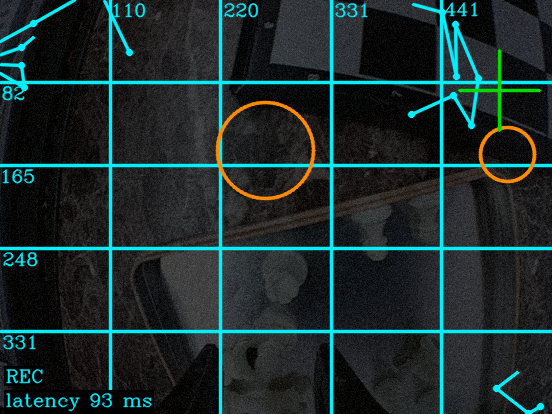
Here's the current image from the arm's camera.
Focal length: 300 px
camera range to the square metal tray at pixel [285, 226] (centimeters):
10.8
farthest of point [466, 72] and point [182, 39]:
point [182, 39]
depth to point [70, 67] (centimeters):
12.5
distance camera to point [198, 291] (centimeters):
12.5
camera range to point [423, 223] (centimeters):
10.8
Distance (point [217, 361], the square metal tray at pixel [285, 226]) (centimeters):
5.3
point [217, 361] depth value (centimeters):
8.1
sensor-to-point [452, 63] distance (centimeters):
9.3
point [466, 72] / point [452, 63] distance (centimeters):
0.7
